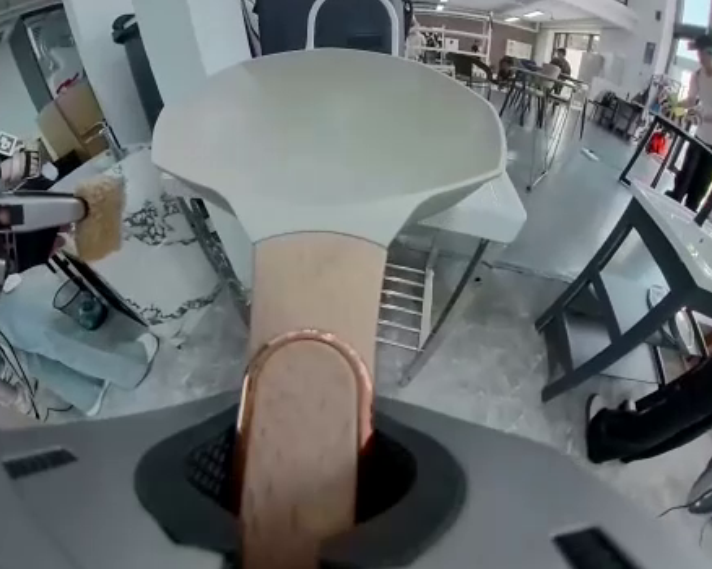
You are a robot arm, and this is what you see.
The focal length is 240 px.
How far off is pixel <272, 296> from whoever took this picture (millimeters)? Just the number. 85
Please compare pixel <514, 207> and pixel <189, 199> and say which is nearer to the camera. pixel <514, 207>
How far into the scene is pixel <168, 389>, counting from the camera (millimeters)? Just the number. 840
